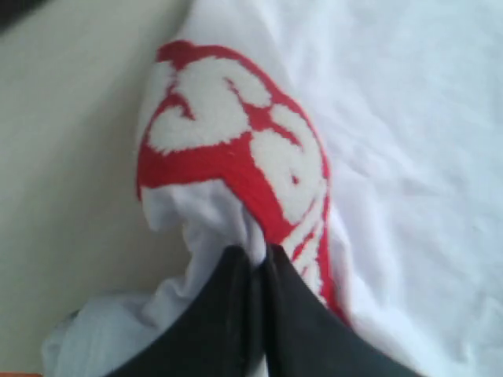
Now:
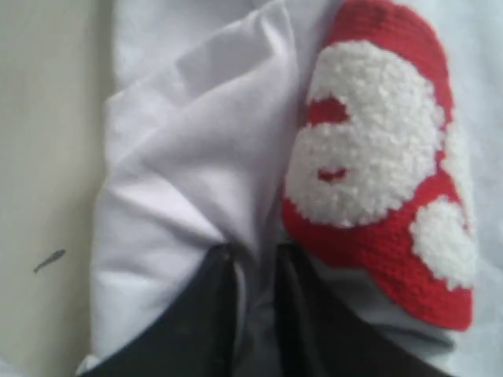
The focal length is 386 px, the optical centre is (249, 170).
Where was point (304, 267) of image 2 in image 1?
on the gripper
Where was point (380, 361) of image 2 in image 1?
on the gripper
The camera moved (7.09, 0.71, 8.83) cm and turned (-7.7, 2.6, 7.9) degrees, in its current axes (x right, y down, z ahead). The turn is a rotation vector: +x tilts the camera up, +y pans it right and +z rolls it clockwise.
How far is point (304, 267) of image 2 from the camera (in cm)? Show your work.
Same point in image 1: it moves with the camera, so can't triangulate
Estimated depth ≈ 9.9 cm
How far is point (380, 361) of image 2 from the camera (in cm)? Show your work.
Same point in image 1: it moves with the camera, so can't triangulate
Estimated depth ≈ 6.1 cm
